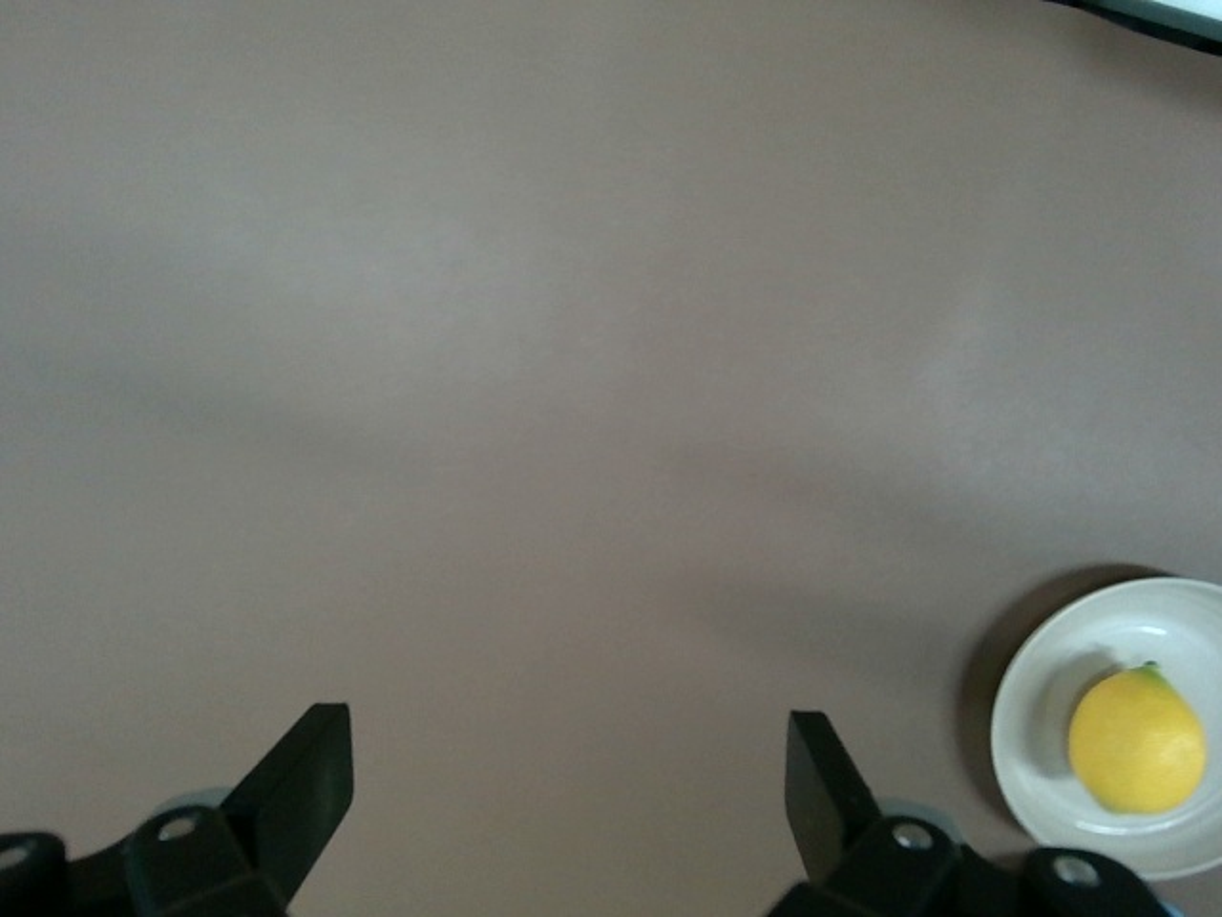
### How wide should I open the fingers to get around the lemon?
2.9 inches.

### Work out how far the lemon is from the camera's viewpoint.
16.5 inches.

